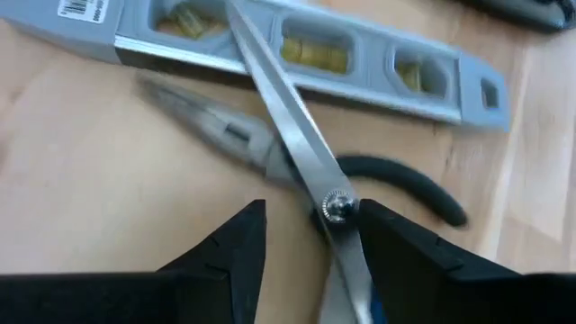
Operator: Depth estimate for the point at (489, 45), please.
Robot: 179 mm
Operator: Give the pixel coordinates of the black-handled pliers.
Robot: (220, 134)
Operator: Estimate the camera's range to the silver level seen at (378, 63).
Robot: 136 mm
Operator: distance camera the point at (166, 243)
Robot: 109 mm
